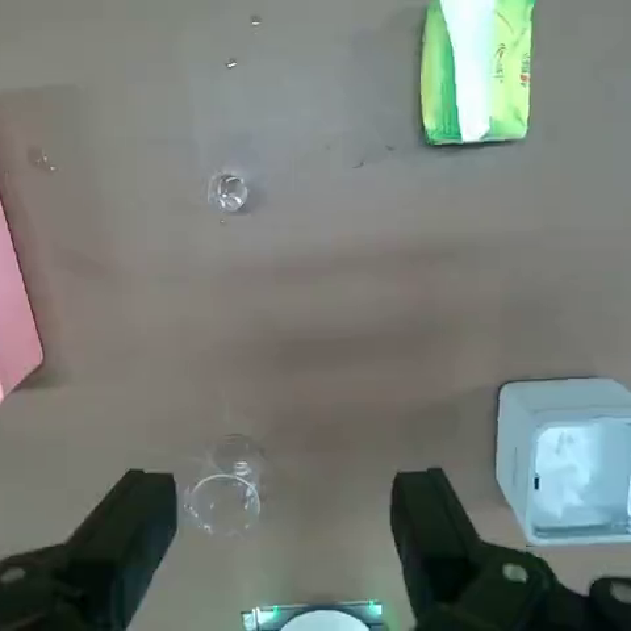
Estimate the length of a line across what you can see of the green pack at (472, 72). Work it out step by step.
Actual span ~ 10.5 cm
Endpoints: (421, 72), (530, 72)
Apparent span = 530 - 421 = 109 px
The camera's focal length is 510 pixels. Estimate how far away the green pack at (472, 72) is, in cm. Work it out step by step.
Distance from the camera = focal length * actual span / apparent span = 510 * 10.5 / 109 = 49.1 cm
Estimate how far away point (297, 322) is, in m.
0.599
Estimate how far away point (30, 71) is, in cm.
52.6
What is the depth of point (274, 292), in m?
0.589
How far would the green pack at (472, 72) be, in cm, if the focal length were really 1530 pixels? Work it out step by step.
Distance from the camera = focal length * actual span / apparent span = 1530 * 10.5 / 109 = 147.4 cm
